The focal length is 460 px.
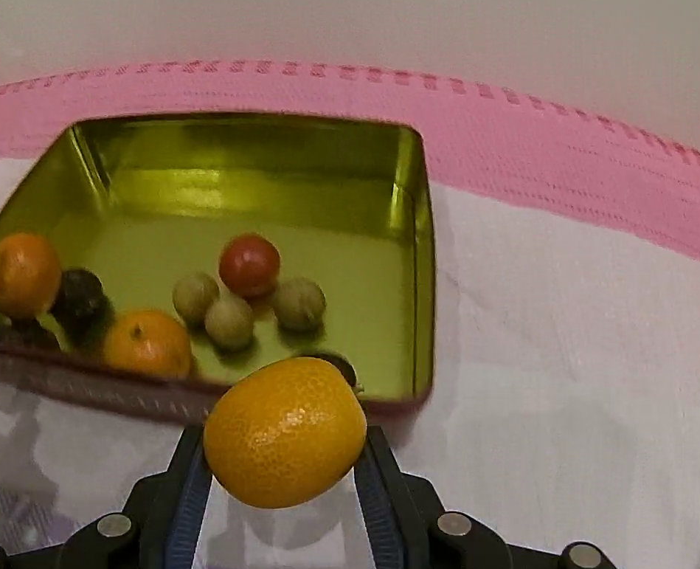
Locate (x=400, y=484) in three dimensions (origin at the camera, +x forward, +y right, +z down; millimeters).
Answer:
(89, 12, 41)

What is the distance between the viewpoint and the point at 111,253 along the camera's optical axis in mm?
247

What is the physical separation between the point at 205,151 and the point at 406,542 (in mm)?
270

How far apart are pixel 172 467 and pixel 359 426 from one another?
4.5cm

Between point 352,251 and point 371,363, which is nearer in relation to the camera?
point 371,363

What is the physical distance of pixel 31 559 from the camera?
57 mm

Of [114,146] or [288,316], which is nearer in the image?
[288,316]

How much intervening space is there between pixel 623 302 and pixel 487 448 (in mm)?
142

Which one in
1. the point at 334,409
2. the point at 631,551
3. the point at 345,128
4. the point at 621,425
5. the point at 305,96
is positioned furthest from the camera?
the point at 305,96

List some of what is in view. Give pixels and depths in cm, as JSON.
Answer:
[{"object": "dimpled oval kumquat", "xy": [285, 430], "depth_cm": 9.5}]

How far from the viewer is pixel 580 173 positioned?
0.33 meters

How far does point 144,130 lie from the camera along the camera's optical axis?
0.27 meters

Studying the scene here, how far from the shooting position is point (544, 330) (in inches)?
9.25

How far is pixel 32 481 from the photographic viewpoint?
0.526 ft

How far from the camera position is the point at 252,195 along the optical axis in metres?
0.28

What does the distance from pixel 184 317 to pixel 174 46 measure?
0.33 m

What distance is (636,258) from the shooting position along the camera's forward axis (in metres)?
0.28

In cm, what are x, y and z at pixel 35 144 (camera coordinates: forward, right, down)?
(32.2, -27.4, -13.4)
